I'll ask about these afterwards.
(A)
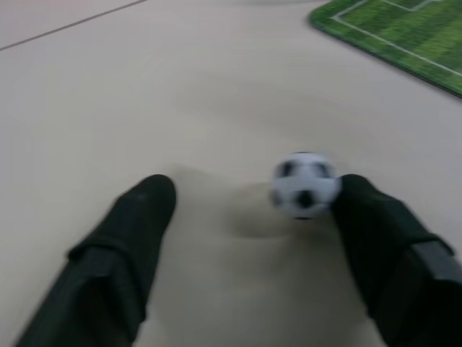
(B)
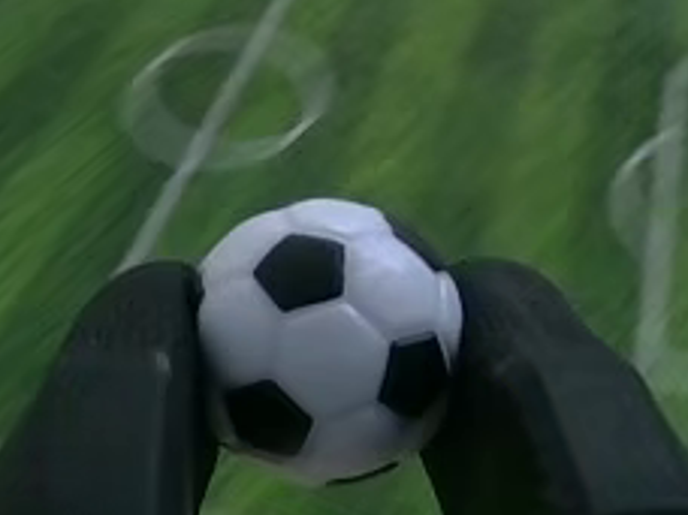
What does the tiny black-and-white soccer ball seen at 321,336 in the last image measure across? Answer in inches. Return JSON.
{"result_in": 0.7}
